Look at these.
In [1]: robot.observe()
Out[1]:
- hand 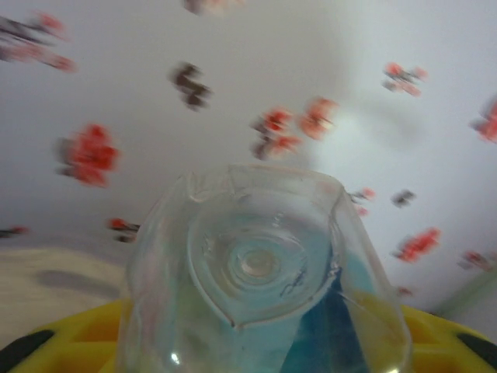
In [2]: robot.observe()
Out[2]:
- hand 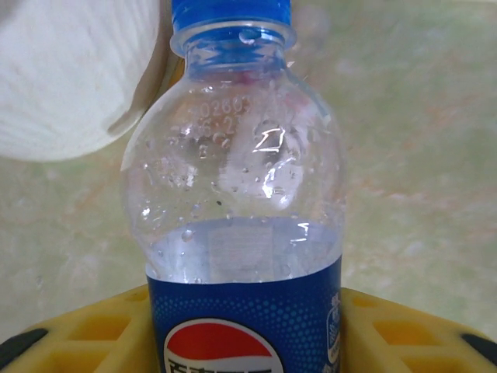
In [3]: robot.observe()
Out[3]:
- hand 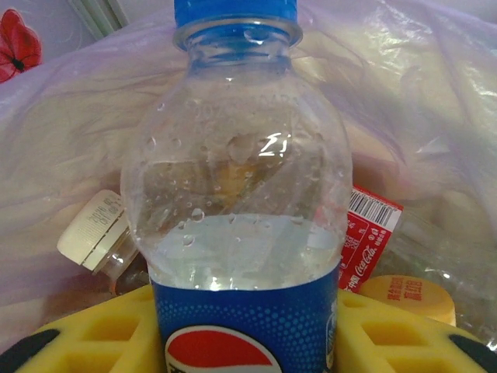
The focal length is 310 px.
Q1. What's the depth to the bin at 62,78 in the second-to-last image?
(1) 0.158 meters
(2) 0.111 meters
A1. 1

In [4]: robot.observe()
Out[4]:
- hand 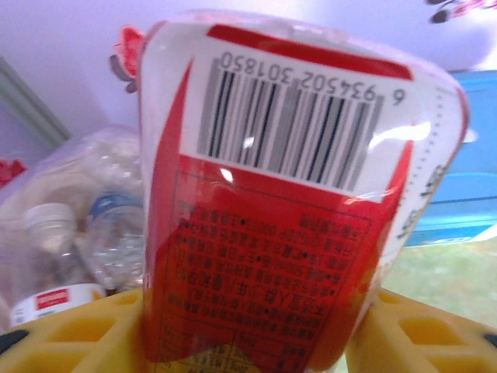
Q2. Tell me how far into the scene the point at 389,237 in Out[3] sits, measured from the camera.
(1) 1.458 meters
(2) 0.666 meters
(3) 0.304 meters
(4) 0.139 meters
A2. 4

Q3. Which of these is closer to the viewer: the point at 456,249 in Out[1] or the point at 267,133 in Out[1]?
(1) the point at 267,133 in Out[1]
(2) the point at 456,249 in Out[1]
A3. 1

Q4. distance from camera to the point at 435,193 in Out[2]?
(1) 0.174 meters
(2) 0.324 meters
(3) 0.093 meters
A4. 2

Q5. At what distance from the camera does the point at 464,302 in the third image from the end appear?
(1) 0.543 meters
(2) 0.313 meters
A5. 2

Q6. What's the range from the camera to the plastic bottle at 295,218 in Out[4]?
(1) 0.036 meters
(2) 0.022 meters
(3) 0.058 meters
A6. 3

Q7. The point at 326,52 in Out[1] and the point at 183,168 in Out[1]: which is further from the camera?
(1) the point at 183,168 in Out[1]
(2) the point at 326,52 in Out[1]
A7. 1

